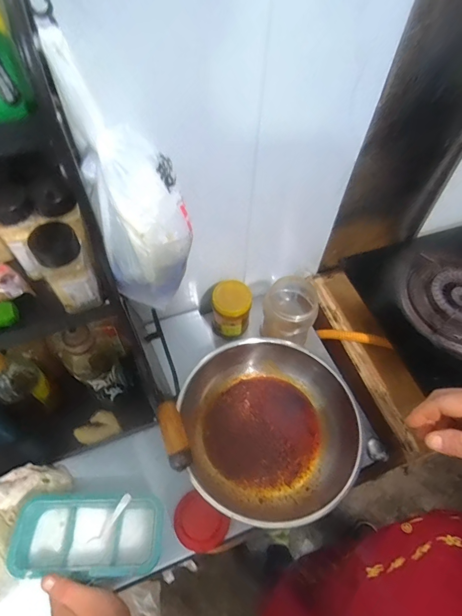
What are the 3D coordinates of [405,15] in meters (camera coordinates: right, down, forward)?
(0.190, -0.320, 0.416)

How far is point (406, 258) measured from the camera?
740mm

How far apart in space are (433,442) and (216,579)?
1096 mm

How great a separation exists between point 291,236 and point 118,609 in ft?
2.056

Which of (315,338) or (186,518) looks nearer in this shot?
(186,518)

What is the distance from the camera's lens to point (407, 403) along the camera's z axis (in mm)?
685

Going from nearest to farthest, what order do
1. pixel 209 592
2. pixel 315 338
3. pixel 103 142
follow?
pixel 103 142
pixel 315 338
pixel 209 592

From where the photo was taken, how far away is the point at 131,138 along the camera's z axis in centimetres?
33.8

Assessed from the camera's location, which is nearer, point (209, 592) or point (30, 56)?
point (30, 56)

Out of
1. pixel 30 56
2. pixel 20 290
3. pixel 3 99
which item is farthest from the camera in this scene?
pixel 20 290

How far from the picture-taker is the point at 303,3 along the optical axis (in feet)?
1.267

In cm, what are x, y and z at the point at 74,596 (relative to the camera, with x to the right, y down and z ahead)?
(-18.0, 33.1, 43.7)

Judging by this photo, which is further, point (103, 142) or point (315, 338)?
point (315, 338)

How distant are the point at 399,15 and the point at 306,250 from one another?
0.427 meters

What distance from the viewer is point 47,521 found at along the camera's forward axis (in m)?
0.552

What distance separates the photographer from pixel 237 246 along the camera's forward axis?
2.413 ft

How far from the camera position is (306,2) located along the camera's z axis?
1.269 feet

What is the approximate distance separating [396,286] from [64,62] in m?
0.628

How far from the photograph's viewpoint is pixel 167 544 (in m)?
0.539

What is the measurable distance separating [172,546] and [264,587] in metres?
0.807

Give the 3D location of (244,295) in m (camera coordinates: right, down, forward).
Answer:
(0.025, -0.024, 0.704)

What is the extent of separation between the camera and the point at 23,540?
49.2 cm

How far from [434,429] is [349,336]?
1.236 ft
